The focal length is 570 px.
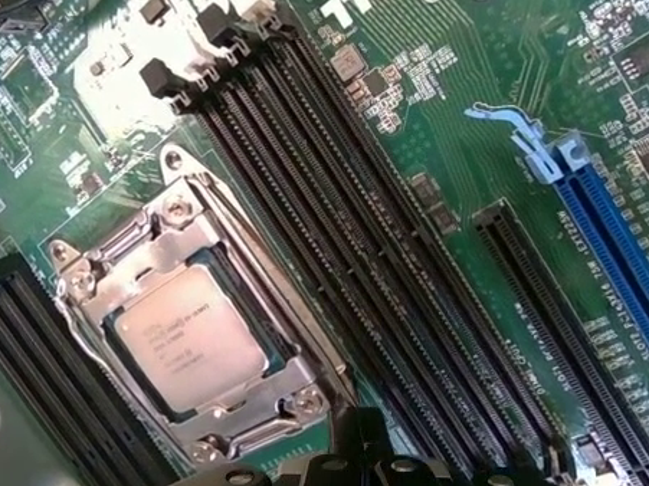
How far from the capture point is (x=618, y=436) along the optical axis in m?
0.141

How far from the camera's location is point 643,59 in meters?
0.127

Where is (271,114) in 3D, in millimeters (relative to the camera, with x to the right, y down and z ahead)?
(-14, -34, 154)

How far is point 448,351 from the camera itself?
15.3 centimetres

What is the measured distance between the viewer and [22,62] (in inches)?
6.84

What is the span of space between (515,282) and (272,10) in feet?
0.286

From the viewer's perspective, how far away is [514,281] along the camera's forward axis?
0.454ft

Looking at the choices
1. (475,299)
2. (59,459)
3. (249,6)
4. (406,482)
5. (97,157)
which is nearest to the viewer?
(406,482)

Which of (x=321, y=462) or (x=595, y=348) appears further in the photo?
(x=595, y=348)

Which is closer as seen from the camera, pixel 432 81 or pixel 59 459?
pixel 432 81

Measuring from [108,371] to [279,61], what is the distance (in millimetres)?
120

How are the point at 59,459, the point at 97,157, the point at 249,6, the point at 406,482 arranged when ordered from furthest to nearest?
1. the point at 59,459
2. the point at 97,157
3. the point at 249,6
4. the point at 406,482

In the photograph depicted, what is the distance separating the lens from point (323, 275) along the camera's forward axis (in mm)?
157

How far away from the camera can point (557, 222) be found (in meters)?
0.142

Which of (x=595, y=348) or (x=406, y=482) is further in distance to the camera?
(x=595, y=348)

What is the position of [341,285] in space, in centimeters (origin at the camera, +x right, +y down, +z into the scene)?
(0.5, 1.2, 16.0)

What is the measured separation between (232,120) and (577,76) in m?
0.087

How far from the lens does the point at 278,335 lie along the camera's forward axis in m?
0.167

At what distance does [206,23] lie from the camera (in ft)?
0.440

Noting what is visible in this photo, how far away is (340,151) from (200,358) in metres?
0.077

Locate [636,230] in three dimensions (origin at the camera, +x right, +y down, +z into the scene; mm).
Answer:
(75, -3, 137)

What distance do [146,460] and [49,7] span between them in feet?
0.500

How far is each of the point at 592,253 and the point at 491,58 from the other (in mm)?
54
